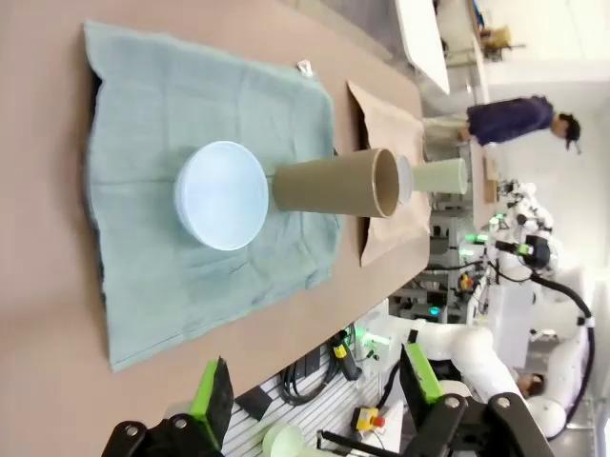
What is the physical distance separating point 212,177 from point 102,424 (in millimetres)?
310

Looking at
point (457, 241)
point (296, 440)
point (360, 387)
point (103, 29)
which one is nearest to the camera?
point (103, 29)

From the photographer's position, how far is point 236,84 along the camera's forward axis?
1.379 ft

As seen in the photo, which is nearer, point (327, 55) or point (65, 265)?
point (65, 265)

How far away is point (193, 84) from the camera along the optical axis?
1.222ft

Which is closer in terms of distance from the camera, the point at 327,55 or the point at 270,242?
the point at 270,242

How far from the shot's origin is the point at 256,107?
0.461 m

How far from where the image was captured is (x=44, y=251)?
25.4cm

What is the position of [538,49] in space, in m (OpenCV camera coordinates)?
(2.187, -1.712, 2.292)

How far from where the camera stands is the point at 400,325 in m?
0.997

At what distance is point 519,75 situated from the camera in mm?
2469

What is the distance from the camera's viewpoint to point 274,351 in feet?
1.870

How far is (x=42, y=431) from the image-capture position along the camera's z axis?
9.25 inches

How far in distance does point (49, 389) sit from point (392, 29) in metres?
1.260

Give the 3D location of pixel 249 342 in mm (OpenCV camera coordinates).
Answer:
(-78, 164, 510)

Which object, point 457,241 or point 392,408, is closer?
point 392,408

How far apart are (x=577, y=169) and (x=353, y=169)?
3.241 metres

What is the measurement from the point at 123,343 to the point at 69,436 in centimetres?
12.8

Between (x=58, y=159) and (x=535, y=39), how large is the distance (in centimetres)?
359.1

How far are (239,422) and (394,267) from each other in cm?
58.8

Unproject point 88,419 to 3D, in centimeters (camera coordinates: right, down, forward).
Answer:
(-22.7, 19.7, 28.4)

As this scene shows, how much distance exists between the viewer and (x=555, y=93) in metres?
2.374

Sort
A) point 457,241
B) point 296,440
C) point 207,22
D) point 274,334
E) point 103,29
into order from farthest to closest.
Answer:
point 457,241 → point 296,440 → point 274,334 → point 207,22 → point 103,29
